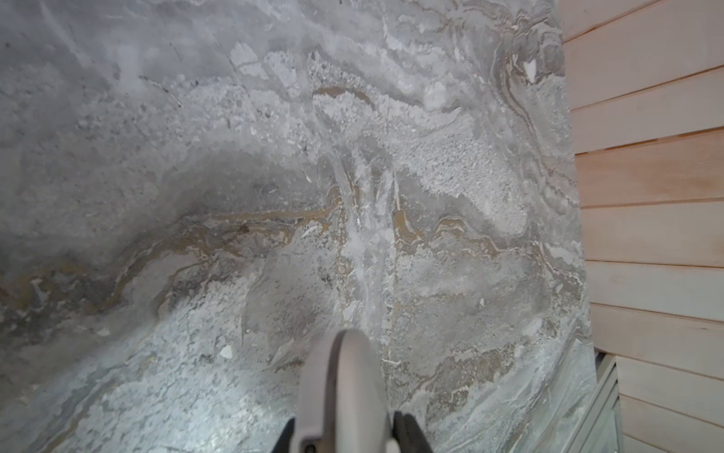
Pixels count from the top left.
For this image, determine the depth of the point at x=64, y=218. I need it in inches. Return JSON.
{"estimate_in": 4.0}
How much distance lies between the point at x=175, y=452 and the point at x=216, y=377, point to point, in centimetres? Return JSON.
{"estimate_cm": 3.2}
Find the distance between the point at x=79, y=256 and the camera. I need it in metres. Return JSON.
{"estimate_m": 0.105}
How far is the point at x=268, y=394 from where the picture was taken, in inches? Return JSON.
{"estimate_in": 5.8}
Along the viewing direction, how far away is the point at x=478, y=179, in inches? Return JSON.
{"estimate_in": 9.7}
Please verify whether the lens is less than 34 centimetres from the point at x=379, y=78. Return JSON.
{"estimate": true}
